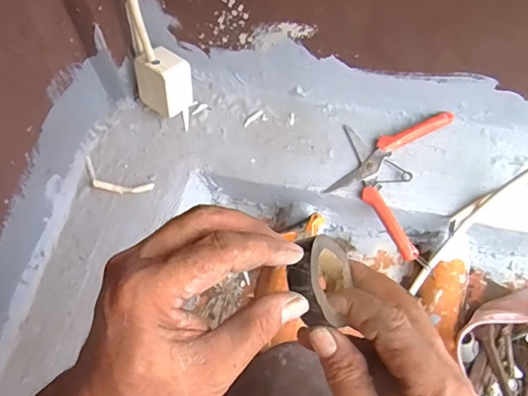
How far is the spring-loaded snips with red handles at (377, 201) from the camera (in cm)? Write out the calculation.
Edge pixels: (454, 117), (376, 214)
True span ≈ 14.9 cm
Span in the image = √((454 - 376)² + (214 - 117)²) = 124 px
Focal length ≈ 460 px
Depth = focal length · true span / span in the image = 460 · 14.9 / 124 = 55.3 cm
